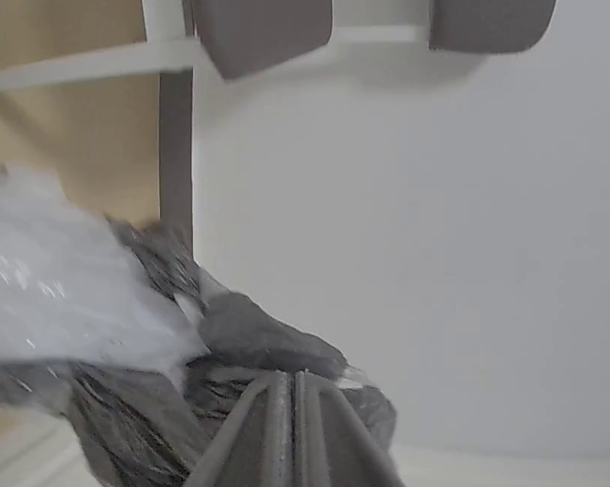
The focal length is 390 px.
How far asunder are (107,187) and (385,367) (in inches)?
26.77

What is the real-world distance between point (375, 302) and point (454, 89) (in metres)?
0.435

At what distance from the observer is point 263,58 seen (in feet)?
1.070

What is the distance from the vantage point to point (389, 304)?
77.4 cm

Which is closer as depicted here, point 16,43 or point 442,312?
point 16,43

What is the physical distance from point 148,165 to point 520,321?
844mm

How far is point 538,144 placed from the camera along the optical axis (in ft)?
2.014

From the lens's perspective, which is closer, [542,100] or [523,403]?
[542,100]

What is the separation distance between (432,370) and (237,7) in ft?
2.460

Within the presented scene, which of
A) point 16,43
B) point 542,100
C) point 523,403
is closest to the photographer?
point 16,43

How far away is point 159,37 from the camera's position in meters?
0.299

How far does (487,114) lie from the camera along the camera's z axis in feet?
2.065

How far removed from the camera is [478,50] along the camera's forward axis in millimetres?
524

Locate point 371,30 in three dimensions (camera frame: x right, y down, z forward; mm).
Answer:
(111, -338, 559)

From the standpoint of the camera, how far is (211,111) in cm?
79.8

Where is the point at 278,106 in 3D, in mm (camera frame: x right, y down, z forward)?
(-53, -274, 749)

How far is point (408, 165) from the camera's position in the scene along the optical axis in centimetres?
69.7

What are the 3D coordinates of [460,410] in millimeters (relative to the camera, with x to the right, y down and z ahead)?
(327, 361, 781)

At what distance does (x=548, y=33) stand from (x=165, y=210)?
34.91 inches

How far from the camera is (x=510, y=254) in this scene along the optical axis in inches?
26.63

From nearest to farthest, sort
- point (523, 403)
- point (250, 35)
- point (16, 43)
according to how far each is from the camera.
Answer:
point (250, 35), point (16, 43), point (523, 403)

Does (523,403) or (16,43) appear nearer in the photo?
(16,43)

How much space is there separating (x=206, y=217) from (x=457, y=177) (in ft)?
1.770
